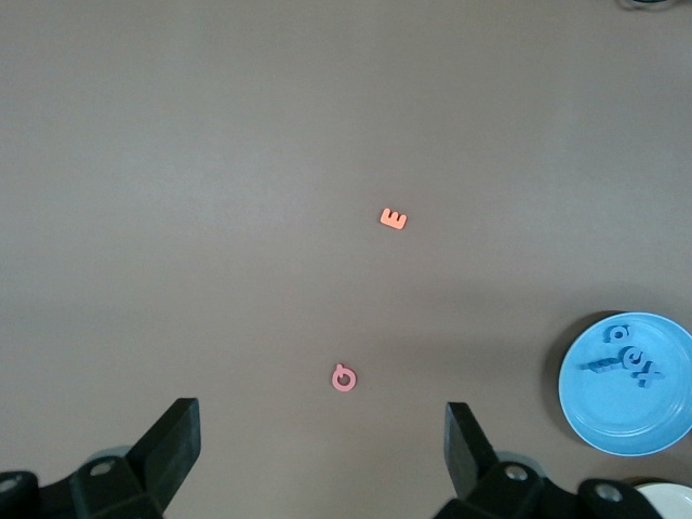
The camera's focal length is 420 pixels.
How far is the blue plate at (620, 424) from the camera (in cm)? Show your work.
Real span ~ 19.6 cm
Opposite edges: (624, 313), (624, 455)
Span in pixels = 455 - 313 = 142 px
Distance from the camera = focal length * real span / span in pixels = 420 * 19.6 / 142 = 58.0 cm
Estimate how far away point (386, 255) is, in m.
0.574
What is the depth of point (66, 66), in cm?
56.2
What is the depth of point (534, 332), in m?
0.577
